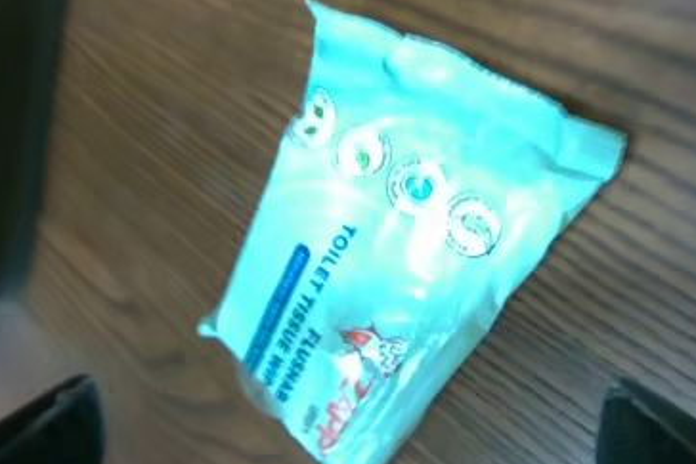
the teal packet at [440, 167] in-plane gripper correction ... 21 mm to the right; 15 mm up.
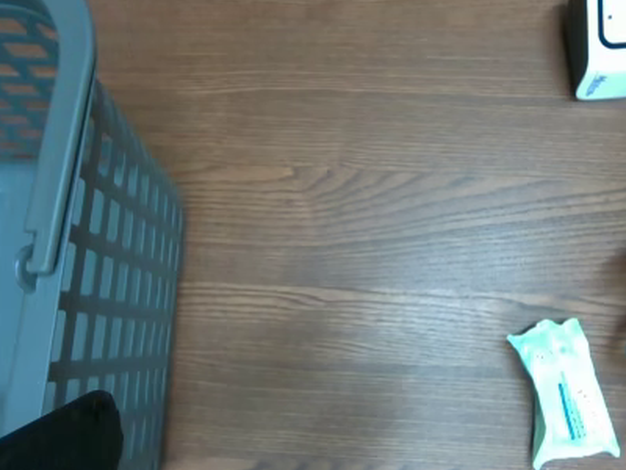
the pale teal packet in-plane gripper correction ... 174 mm to the right; 281 mm down.
